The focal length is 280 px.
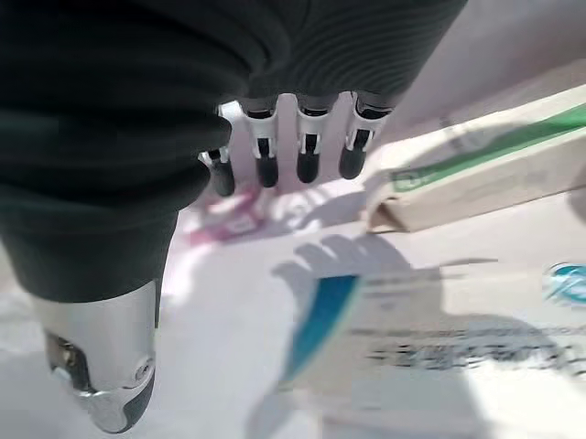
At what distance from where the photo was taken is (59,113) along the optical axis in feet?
0.137

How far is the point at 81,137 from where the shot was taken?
0.043 m

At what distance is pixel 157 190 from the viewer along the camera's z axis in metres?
0.055

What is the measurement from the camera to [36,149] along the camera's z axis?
0.042 m

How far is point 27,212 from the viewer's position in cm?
4.6

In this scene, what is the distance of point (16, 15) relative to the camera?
0.035 metres

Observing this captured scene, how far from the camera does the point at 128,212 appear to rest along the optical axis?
0.052 meters

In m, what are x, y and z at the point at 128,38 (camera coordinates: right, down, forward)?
(-0.023, -0.026, 0.040)

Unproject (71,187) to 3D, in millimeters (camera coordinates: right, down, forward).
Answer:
(-36, -6, 47)

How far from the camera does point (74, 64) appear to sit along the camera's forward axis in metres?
0.039
